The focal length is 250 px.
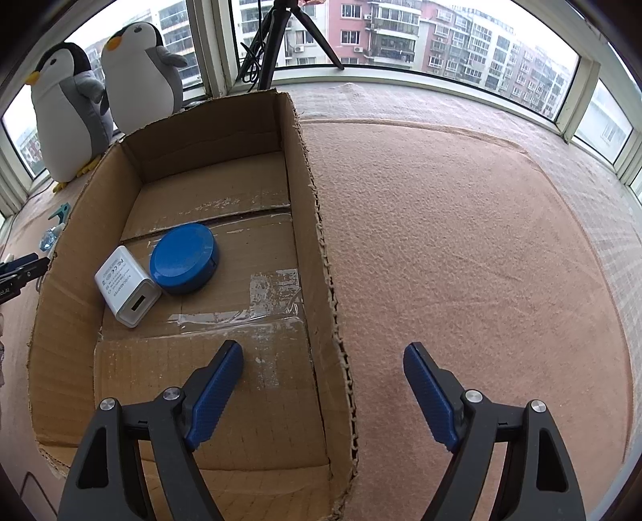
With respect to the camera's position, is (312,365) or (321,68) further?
(321,68)

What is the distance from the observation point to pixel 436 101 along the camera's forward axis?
30.9cm

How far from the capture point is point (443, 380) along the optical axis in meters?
0.081

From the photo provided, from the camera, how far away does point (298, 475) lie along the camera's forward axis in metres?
0.094

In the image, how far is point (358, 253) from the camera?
15.9cm

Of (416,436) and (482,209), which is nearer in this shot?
(416,436)

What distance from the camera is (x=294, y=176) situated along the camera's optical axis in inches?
5.70

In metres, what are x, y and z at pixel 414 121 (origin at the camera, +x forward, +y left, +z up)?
(0.256, -0.121, 0.203)

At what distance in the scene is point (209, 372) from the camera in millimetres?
86

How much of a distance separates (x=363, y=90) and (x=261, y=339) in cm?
39.4

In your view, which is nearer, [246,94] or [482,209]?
[246,94]

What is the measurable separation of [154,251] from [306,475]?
16.2 centimetres

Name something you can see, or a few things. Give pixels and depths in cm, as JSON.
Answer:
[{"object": "blue round tin", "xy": [185, 265], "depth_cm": 13.5}, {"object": "white charger", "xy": [126, 287], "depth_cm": 11.8}]

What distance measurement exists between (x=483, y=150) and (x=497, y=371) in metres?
0.266

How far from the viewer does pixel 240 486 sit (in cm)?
8.7

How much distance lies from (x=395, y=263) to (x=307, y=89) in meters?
0.340

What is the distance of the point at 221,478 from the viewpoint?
89 mm

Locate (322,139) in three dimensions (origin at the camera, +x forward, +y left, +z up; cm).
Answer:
(22.5, -0.2, 14.3)
